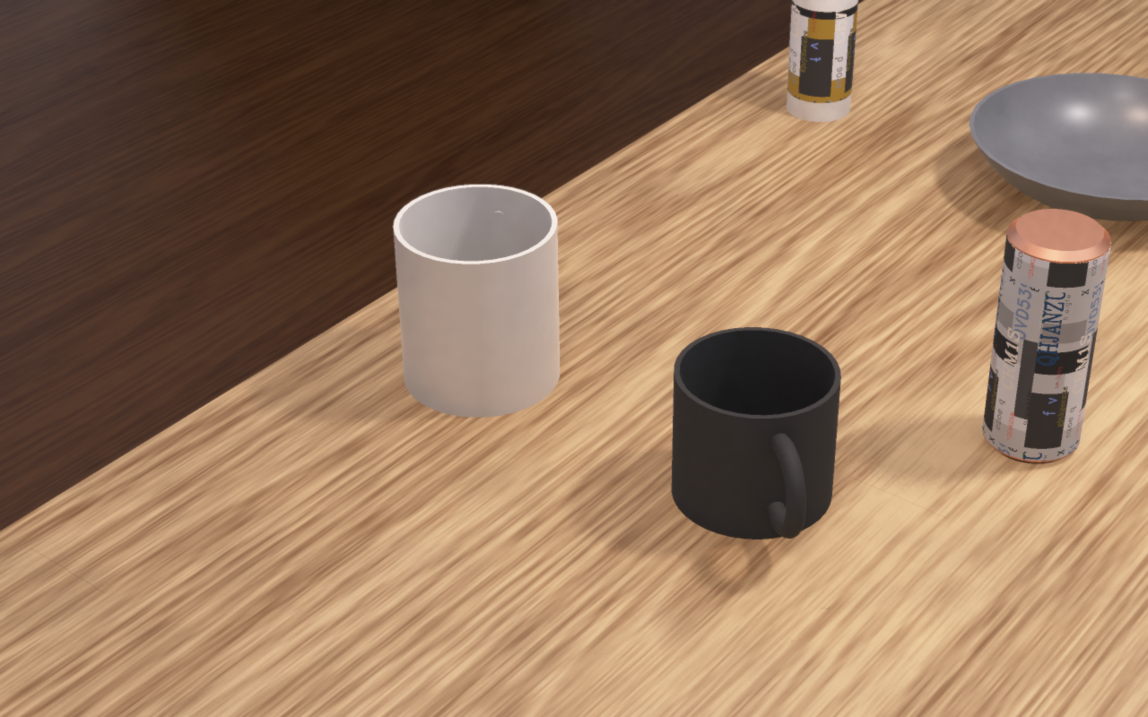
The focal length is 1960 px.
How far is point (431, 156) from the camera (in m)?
3.186
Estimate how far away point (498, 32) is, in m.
3.600
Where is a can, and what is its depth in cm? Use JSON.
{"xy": [1045, 334], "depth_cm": 102.5}
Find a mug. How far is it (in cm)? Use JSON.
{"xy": [754, 453], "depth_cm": 99.1}
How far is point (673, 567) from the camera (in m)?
1.002
